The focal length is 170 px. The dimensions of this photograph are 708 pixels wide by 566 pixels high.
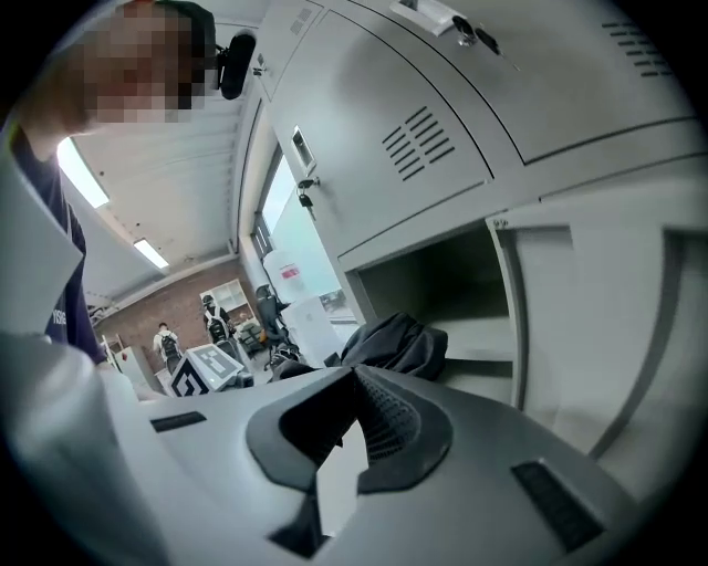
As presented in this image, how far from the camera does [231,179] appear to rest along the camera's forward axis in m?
1.791

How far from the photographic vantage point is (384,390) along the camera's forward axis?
0.248 feet

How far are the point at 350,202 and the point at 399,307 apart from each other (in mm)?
264

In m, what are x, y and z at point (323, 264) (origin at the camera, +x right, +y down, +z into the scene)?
(-0.337, -0.209, 1.814)

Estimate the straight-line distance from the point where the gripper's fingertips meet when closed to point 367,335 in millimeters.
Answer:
69

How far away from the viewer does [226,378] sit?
0.158 m

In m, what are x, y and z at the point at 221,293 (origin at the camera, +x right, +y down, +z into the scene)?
(-3.233, 0.239, 3.461)

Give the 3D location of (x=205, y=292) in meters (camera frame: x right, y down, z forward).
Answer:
(-3.613, 0.211, 3.266)

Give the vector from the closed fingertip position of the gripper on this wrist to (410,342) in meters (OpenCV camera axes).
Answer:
(0.060, 0.002, 0.041)

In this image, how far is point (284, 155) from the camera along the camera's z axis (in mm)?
297

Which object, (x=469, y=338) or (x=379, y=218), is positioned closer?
(x=379, y=218)

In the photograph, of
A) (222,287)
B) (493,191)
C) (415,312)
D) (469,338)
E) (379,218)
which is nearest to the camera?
(493,191)

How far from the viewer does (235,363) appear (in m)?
0.203

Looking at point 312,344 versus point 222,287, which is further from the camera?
point 222,287

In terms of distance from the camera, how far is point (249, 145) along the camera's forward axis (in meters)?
1.300

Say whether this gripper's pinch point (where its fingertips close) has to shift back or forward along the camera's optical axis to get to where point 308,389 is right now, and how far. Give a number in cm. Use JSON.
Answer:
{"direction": "back", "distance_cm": 3.3}

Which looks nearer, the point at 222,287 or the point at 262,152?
the point at 262,152

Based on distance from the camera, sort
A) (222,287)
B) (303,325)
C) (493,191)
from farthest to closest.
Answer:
(222,287), (303,325), (493,191)

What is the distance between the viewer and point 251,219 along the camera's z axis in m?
2.717

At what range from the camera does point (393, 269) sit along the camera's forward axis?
40.2 cm

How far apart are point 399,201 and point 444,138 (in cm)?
8.1

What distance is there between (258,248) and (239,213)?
2.859 feet

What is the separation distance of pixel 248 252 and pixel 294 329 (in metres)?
2.698

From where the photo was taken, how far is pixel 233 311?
3558mm

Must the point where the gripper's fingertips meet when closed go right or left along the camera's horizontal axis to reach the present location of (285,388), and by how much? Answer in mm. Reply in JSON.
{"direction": "left", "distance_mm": 27}

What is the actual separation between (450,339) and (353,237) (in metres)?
0.274

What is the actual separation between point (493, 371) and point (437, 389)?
1.594ft
